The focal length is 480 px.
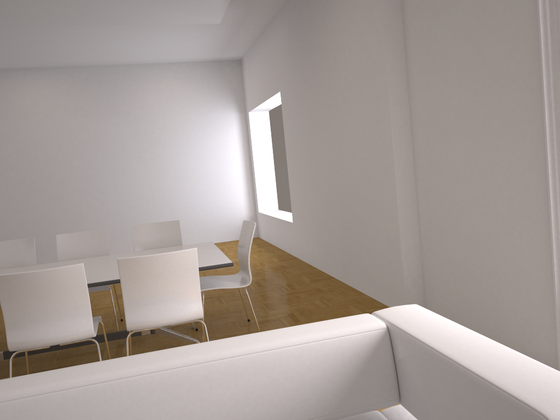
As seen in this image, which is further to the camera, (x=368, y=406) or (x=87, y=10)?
(x=87, y=10)

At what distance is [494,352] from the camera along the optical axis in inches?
48.5

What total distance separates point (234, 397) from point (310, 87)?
4.85m

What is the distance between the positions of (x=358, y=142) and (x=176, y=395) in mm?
3655

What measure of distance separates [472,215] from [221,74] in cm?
693

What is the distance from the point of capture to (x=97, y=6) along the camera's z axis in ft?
17.6

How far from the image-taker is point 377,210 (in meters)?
4.45

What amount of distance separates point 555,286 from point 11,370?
3.17m

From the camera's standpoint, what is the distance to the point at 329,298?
4.88m

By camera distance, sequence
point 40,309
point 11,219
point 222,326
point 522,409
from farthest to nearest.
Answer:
point 11,219
point 222,326
point 40,309
point 522,409

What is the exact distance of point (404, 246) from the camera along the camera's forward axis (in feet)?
13.5

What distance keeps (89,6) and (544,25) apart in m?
4.62

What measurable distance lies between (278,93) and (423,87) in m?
3.71

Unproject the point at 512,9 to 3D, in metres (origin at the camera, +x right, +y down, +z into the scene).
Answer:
(1.36, -1.12, 2.84)

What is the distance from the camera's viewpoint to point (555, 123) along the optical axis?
263 cm

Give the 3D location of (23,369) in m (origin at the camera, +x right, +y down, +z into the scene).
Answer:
(-1.99, 1.32, 3.76)

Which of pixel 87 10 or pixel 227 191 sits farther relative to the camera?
pixel 227 191

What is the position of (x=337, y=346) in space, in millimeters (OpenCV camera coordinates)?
(174, 447, 1480)

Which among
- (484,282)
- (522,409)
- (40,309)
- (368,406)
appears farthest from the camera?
(484,282)

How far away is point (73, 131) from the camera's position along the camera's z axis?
8.72 metres

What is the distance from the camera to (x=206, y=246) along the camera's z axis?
172 inches

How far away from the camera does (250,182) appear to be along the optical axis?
378 inches

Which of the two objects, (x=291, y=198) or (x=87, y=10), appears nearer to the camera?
(x=87, y=10)
